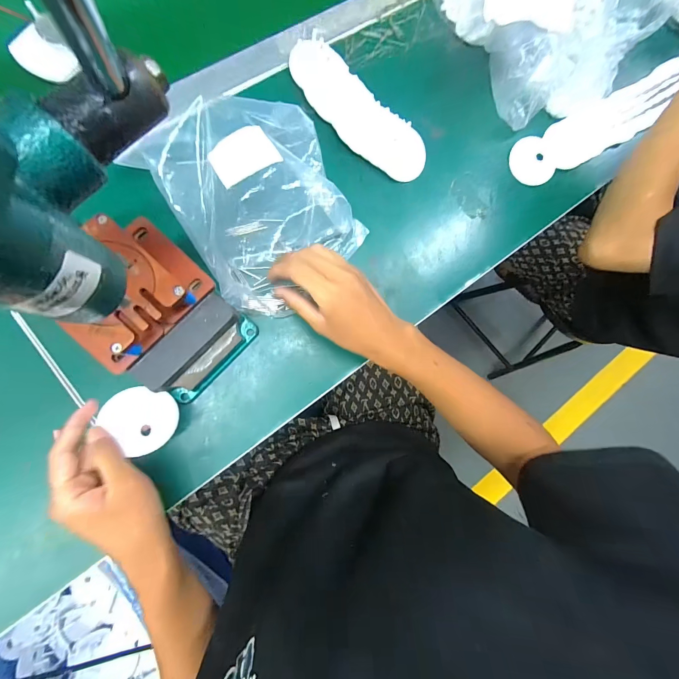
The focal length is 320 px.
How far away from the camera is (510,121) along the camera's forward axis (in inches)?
16.59

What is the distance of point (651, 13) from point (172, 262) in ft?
2.293

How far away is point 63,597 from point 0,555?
495 mm

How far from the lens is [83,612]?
0.663 metres

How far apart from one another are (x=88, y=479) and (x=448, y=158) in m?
0.507

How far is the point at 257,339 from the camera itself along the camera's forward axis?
35.7 cm

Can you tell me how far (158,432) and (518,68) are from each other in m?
0.554

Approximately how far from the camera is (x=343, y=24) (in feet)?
1.308

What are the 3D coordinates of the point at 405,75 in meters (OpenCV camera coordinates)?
(0.084, -0.335, 0.411)

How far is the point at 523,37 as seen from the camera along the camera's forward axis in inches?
14.33

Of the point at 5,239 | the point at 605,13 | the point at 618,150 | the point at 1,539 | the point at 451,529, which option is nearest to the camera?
the point at 5,239

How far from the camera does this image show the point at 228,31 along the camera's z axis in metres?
0.526

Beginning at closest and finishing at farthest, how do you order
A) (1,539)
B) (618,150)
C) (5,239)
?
(5,239), (1,539), (618,150)

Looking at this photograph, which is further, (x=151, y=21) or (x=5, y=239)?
(x=151, y=21)

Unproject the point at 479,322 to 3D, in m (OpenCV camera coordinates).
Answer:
(0.497, -0.059, 1.149)

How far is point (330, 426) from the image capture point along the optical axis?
1.693ft

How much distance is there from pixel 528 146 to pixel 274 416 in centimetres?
47.3

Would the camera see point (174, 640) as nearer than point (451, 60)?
Yes

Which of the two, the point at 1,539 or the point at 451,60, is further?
the point at 451,60

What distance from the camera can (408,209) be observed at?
40.4 cm

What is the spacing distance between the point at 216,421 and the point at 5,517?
0.224 metres

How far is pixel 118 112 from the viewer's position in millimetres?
136

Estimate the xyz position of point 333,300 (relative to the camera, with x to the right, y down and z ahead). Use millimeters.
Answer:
(-5, -36, 301)
